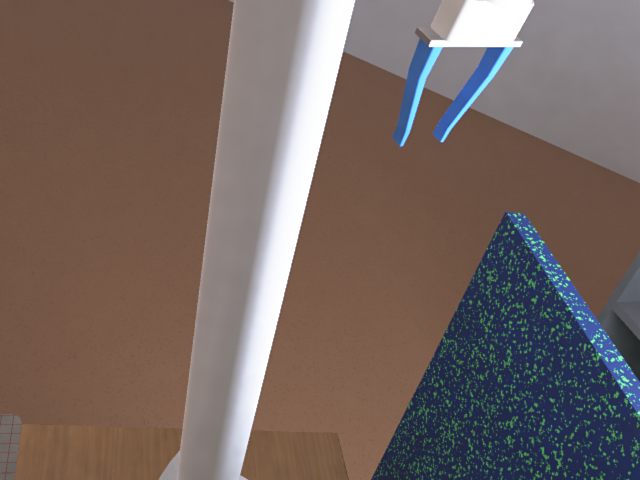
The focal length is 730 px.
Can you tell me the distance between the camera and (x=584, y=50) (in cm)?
310.2

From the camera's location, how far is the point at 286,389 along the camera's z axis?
168.1cm

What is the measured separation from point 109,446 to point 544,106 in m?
2.942

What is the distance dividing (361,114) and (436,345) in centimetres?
133.9

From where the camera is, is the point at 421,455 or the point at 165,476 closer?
the point at 165,476

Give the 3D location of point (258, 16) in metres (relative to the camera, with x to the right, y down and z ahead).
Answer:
(-0.023, -0.082, 0.269)

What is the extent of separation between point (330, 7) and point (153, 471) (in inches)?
21.72

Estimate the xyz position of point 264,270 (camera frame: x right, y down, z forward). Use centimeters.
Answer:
(-2.7, 1.5, 35.9)

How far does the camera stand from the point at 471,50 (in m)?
3.300

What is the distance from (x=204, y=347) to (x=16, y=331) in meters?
1.340

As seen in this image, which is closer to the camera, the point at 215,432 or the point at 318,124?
the point at 318,124

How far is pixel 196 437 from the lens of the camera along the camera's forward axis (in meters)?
0.472

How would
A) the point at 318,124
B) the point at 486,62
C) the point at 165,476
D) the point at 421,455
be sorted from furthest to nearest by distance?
the point at 421,455 > the point at 486,62 > the point at 165,476 > the point at 318,124

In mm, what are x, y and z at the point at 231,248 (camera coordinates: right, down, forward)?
(-42, 4, 350)

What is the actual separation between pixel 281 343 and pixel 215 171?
1490mm

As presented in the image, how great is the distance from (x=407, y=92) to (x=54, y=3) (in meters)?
2.843

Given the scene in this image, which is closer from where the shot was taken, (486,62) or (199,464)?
(199,464)

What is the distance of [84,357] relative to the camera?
62.81 inches

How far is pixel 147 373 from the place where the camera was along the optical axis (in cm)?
160.7

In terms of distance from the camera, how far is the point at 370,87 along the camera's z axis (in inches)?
129.25

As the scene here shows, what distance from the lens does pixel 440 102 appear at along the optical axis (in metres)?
3.367

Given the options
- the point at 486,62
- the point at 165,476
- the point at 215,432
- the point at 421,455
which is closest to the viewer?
the point at 215,432

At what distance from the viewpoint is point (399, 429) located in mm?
823
